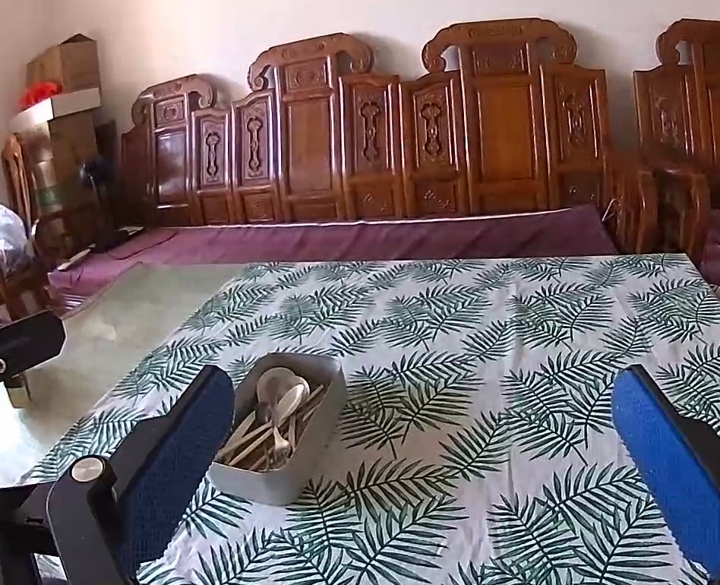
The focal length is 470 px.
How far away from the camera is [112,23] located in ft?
5.87

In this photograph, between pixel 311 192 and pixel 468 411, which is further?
pixel 311 192

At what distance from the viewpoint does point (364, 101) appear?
1.53 metres

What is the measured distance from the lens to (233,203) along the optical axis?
1.81 m

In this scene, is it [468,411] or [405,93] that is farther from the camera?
[405,93]

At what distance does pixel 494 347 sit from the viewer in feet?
2.09

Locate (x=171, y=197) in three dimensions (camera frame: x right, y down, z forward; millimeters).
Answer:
(-847, -399, 1931)

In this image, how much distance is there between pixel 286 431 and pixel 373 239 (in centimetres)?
92.1

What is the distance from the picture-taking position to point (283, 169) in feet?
5.58

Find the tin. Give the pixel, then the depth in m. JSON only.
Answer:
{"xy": [283, 431], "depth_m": 0.533}

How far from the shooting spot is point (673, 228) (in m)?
0.93

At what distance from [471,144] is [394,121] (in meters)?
0.28

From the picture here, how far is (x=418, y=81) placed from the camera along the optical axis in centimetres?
144.8

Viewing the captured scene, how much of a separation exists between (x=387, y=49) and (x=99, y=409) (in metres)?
1.42

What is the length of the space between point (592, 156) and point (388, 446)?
3.986 feet

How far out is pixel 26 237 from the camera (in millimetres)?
1662

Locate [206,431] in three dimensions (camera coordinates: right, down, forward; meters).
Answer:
(-0.039, 0.035, 0.110)

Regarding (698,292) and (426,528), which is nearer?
(426,528)
